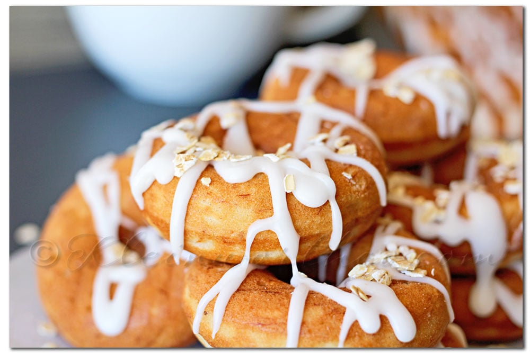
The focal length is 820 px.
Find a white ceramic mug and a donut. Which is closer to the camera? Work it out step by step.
White ceramic mug: at (194, 44), depth ≈ 35.6 cm
Donut: at (325, 302), depth ≈ 21.6 cm
Depths: 21.6 < 35.6
Closer to the camera: donut
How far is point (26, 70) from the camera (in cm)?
43.1
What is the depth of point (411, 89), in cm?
29.5
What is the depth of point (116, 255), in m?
0.276
